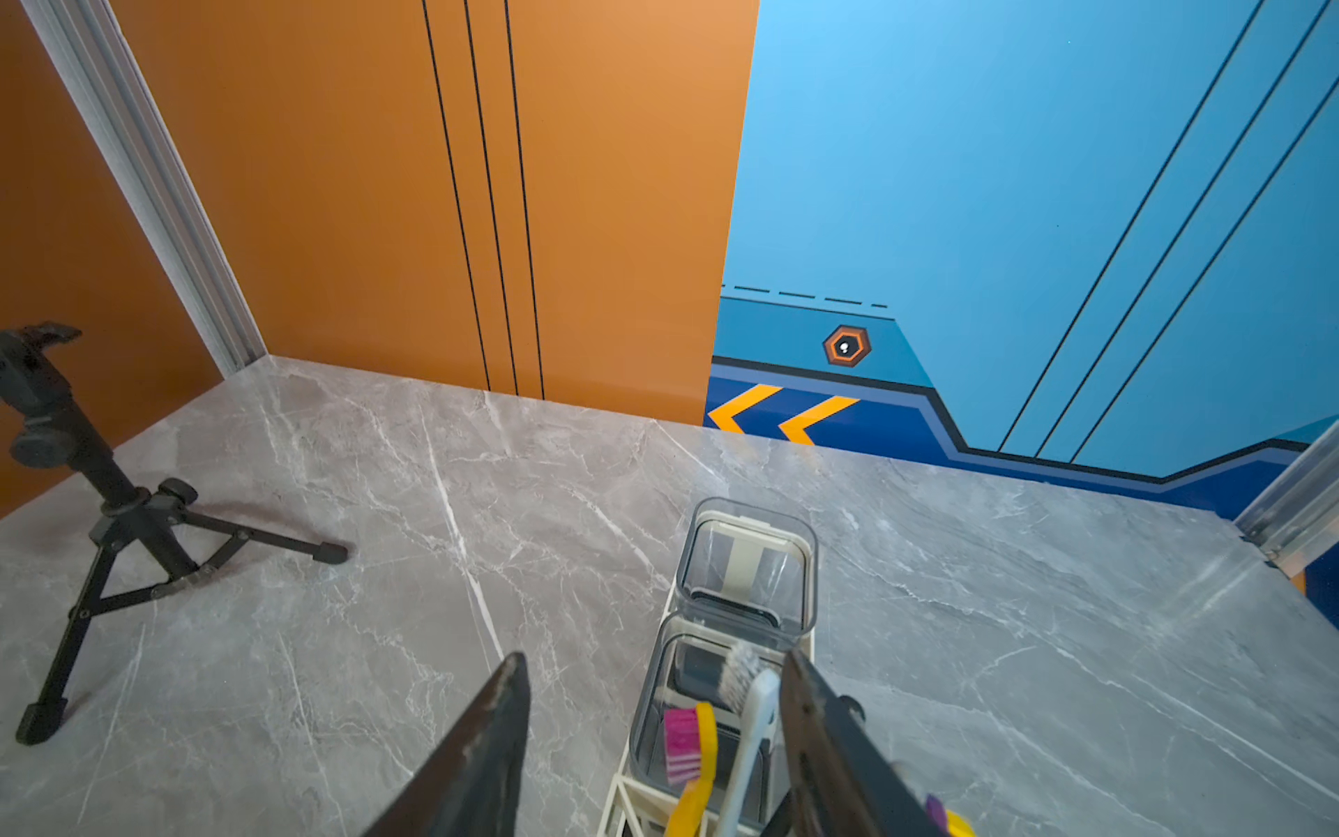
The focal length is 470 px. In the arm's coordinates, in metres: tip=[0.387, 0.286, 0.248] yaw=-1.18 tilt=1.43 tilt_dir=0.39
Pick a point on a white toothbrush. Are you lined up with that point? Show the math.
White toothbrush: pixel (750, 718)
Going straight down, the gripper lands: below the picture
Error right in the picture ~ 0.029 m
Error up in the picture ~ 0.014 m
Picture right, in the arm's axes = (cos(yaw), sin(yaw)) = (cos(-1.18), sin(-1.18)) = (0.381, -0.925)
Picture up, in the arm's axes = (-sin(yaw), cos(yaw)) = (0.925, 0.381)
Move = error right * picture right + error up * picture up = 0.029 * (0.381, -0.925) + 0.014 * (0.925, 0.381) = (0.024, -0.021) m
Target = tip + move = (0.387, 0.286) + (0.024, -0.021) = (0.411, 0.265) m
Length of the move = sqrt(0.024**2 + (-0.021)**2) = 0.032 m
Lined up (within 0.02 m)? 0.032 >= 0.02, so no
